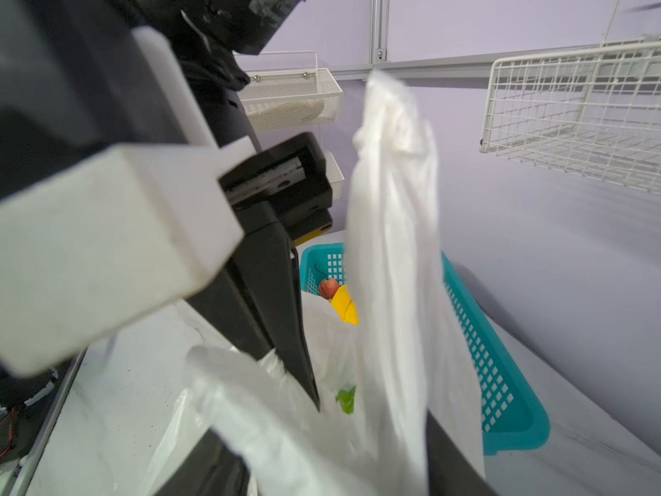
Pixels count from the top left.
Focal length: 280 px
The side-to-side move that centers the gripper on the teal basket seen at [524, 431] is 8 in to the right.
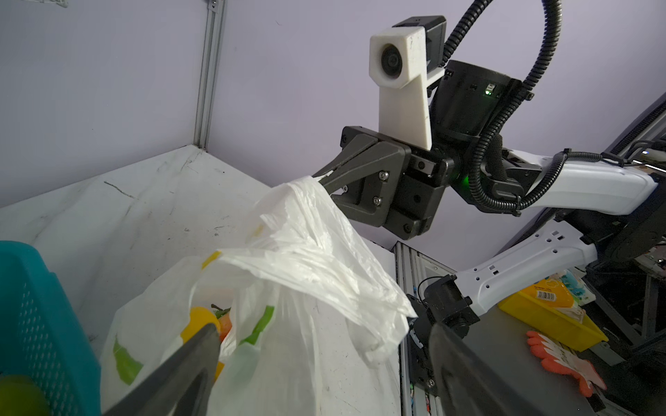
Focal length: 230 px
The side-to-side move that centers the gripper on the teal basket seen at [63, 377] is 9 in to the left.
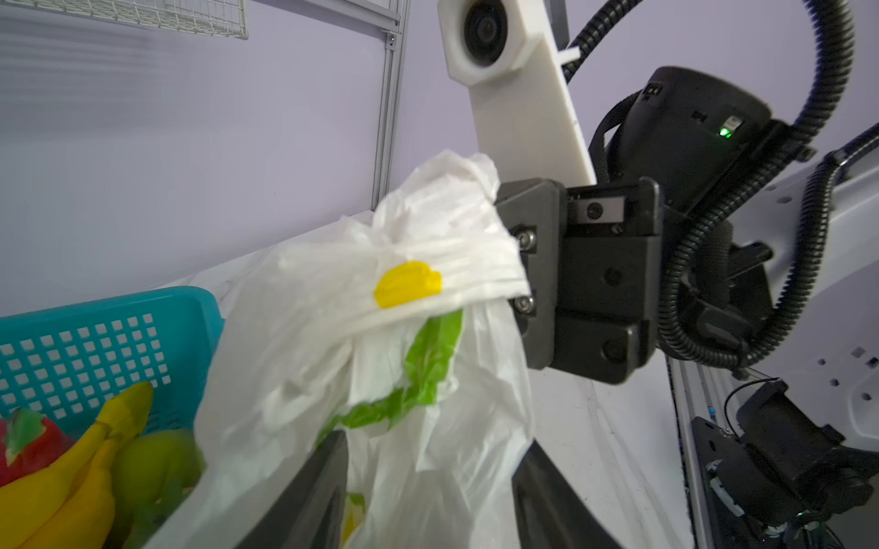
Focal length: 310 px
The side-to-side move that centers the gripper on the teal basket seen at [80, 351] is 12 in to the left.
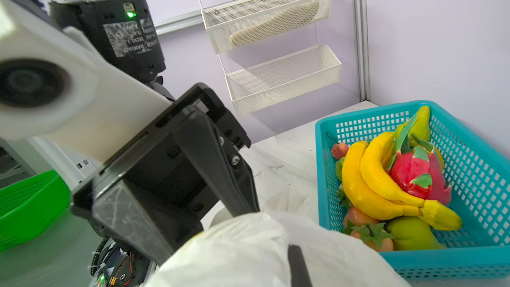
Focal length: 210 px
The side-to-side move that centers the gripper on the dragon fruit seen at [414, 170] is 8 in to the right.
